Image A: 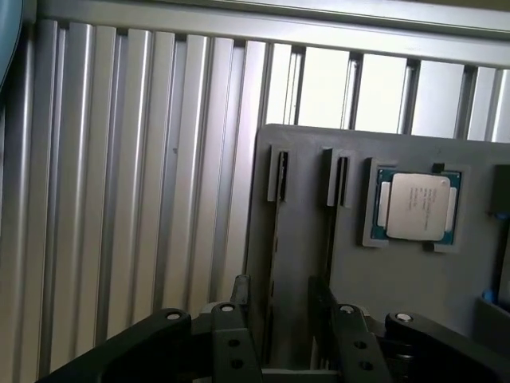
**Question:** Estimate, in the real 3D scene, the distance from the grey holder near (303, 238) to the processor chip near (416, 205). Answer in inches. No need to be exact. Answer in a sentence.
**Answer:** The Euclidean distance from the grey holder near (303, 238) to the processor chip near (416, 205) measures 3 in.

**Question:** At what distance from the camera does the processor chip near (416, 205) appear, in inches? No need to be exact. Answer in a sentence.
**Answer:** Relative to the camera, the processor chip near (416, 205) sits at a depth of 8 in.

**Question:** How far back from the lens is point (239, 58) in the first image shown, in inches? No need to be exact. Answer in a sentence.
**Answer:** Point (239, 58) in the first image shown lies at roughly 8 in from the camera.

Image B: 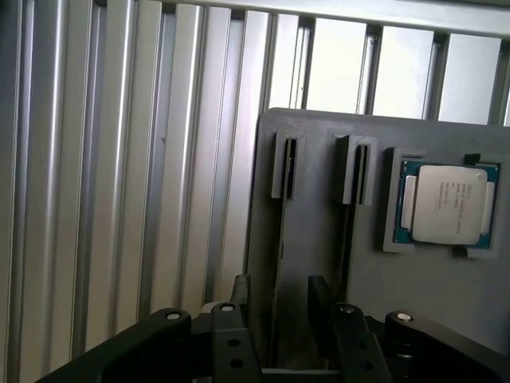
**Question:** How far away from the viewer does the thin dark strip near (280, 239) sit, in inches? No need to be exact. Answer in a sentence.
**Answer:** In this image, the depth of the thin dark strip near (280, 239) is roughly 7 in.

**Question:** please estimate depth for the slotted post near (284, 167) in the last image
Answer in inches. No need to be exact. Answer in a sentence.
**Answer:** Along the camera's viewing axis, the slotted post near (284, 167) in the last image is 6 in out.

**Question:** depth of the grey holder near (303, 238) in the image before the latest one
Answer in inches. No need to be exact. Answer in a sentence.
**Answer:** The distance between the lens and the grey holder near (303, 238) in the image before the latest one is 8 in.

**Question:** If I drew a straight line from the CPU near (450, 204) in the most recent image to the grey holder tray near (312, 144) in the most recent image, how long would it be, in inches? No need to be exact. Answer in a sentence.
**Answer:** The straight-line distance between the CPU near (450, 204) in the most recent image and the grey holder tray near (312, 144) in the most recent image is 3 in.

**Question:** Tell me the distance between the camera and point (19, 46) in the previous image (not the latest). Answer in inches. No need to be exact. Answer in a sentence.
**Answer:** The camera sees point (19, 46) in the previous image (not the latest) at a depth of 8 in.

